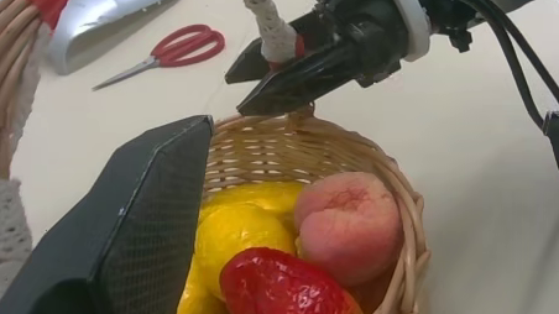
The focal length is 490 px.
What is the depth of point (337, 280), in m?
0.240
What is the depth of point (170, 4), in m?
0.813
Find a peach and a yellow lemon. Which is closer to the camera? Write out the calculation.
Peach: pixel (346, 219), depth ≈ 24.6 cm
Yellow lemon: pixel (231, 229), depth ≈ 28.1 cm
Depths: 24.6 < 28.1
Closer to the camera: peach
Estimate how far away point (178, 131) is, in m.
0.085
